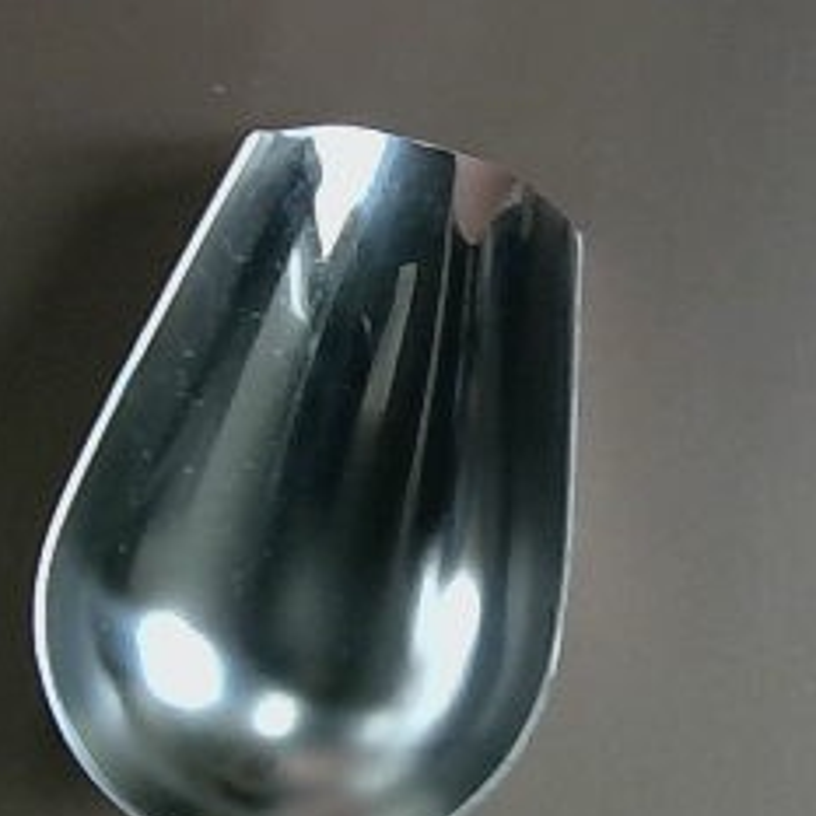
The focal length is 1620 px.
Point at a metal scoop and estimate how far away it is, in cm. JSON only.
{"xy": [309, 541], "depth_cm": 33.0}
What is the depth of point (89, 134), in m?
0.343
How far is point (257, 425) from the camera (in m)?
0.327
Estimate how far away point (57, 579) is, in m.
0.301
